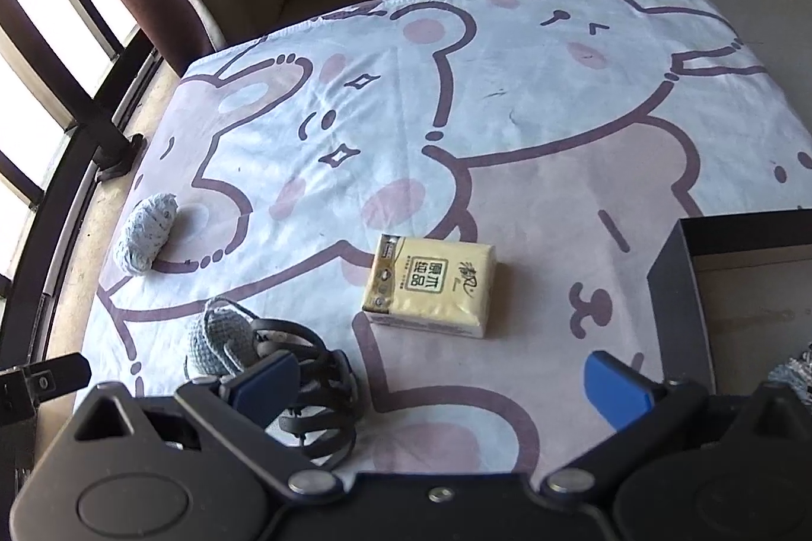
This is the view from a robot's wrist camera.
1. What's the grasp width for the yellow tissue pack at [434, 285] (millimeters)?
74 mm
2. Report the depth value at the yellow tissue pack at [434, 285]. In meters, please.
0.261 m
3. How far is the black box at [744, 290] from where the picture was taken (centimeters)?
24.5 cm
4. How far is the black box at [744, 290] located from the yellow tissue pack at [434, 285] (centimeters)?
20.6 cm
